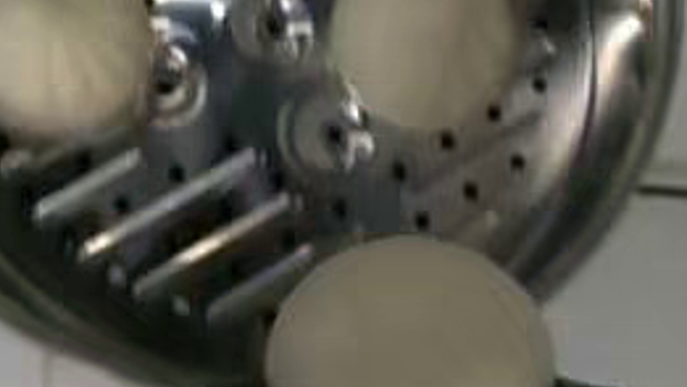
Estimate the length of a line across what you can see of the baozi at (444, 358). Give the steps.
Actual span ≈ 7.6 cm
Endpoints: (264, 358), (554, 358)
Apparent span = 554 − 264 = 290 px
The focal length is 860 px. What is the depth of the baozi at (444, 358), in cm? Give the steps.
Distance = focal length × actual span / apparent span = 860 × 7.6 / 290 = 22.5 cm
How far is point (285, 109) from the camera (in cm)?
35.7
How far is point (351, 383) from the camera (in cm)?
22.0
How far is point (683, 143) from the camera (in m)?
0.539
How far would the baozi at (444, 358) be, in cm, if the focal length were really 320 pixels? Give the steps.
Distance = focal length × actual span / apparent span = 320 × 7.6 / 290 = 8.4 cm
